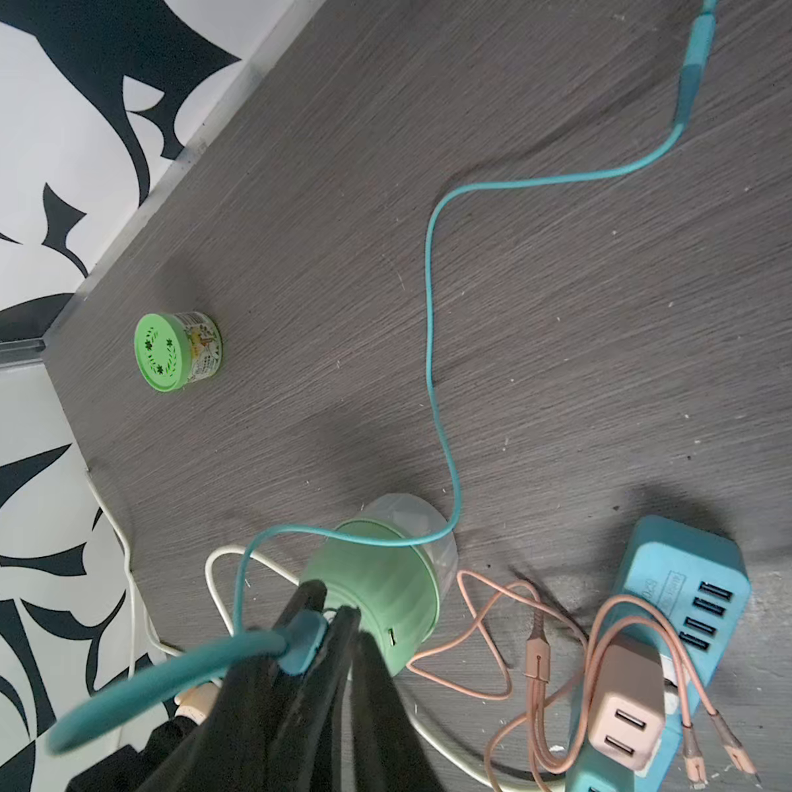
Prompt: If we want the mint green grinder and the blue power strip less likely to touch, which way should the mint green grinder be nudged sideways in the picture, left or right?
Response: Left.

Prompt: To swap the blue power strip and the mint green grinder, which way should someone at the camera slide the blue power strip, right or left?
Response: Left.

